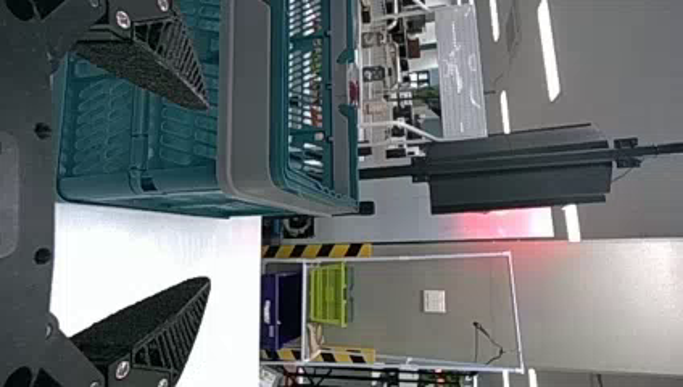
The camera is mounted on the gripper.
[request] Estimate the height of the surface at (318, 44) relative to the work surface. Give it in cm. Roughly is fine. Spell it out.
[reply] Seventeen centimetres
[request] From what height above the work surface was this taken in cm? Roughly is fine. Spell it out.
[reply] Thirty-six centimetres
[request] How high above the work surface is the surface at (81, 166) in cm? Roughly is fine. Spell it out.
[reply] Three centimetres
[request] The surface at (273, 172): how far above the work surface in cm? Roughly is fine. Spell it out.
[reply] Twenty-four centimetres
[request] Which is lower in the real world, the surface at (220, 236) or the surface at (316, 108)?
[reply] The surface at (220, 236)
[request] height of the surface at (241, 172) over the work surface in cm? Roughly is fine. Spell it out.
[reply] Twenty-one centimetres
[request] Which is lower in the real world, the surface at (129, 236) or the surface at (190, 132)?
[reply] The surface at (129, 236)
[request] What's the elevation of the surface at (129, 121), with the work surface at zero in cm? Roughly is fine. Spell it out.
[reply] Nine centimetres
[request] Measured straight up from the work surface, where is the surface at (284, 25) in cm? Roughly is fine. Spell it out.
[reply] Twenty-four centimetres
